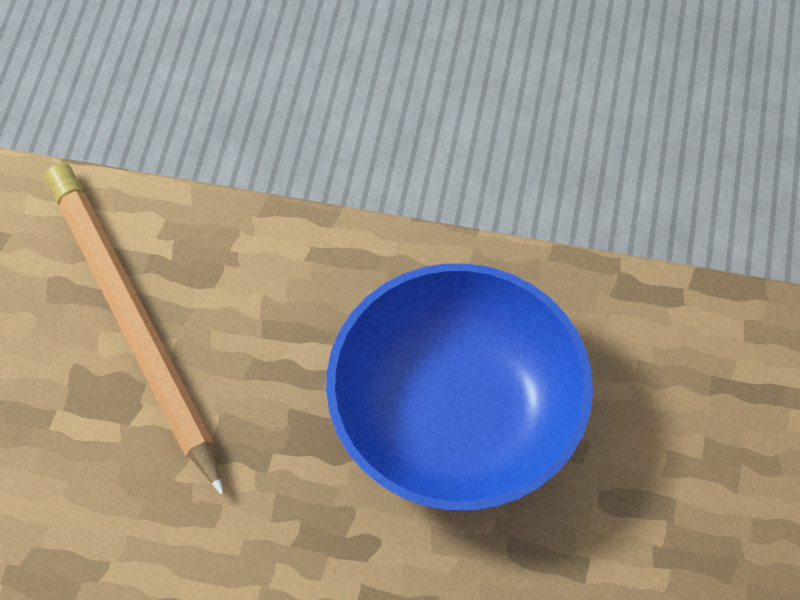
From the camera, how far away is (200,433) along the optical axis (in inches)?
18.65

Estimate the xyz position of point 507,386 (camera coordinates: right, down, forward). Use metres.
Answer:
(0.038, 0.030, 0.487)

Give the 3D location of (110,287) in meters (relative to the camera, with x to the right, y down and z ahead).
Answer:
(-0.104, -0.004, 0.498)

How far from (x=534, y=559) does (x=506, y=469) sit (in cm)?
3.1

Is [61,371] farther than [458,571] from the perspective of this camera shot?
Yes

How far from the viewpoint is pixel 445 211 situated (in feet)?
5.141

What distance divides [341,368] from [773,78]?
129.4 centimetres

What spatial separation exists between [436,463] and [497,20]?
1.275 meters

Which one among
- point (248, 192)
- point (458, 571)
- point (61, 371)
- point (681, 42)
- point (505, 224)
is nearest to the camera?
point (458, 571)

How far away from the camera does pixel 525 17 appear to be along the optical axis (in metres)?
1.684

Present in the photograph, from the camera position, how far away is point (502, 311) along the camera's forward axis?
1.602 feet

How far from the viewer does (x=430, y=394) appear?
0.486 metres

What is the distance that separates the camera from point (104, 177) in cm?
53.0

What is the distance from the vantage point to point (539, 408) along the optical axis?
48.1 cm

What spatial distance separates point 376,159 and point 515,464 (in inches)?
45.25

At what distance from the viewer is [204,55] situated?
1.662 meters

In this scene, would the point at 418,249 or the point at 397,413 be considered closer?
the point at 397,413
